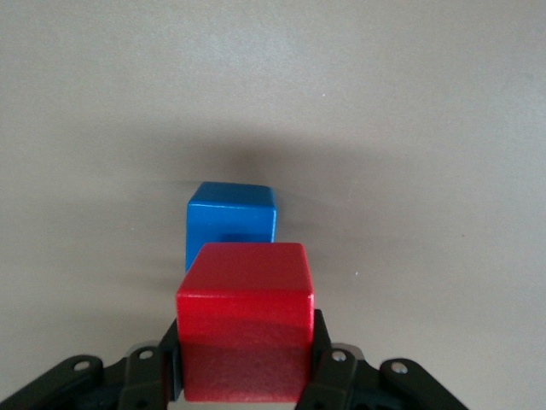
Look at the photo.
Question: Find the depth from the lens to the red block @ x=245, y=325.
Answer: 0.123 meters

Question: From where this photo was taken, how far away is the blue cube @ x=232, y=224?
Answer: 0.184 meters

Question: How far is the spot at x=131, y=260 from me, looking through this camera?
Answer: 0.238 meters

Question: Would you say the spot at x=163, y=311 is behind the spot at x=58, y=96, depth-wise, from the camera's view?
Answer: yes

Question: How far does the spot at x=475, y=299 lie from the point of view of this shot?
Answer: 0.265 meters

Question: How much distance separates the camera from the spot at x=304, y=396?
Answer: 0.089 meters

